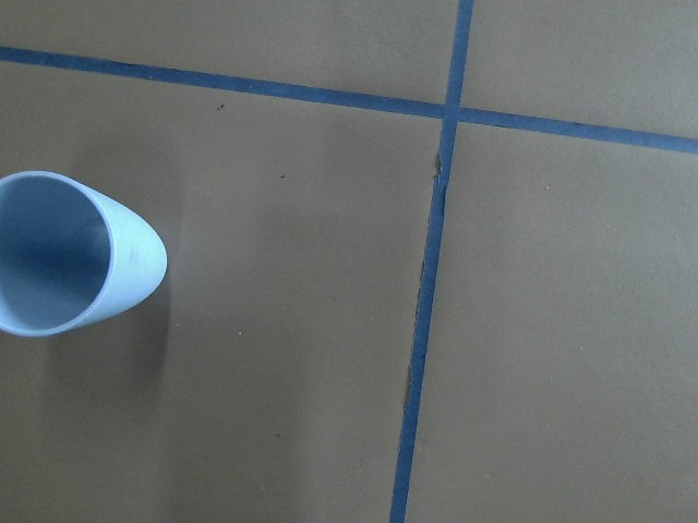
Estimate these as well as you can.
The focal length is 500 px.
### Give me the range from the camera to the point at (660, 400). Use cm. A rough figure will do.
34

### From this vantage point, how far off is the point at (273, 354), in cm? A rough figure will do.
34

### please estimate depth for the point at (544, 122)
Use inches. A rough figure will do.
14

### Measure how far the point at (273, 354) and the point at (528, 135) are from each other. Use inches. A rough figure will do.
9

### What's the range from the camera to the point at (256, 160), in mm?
347

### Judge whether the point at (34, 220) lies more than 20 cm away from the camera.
Yes

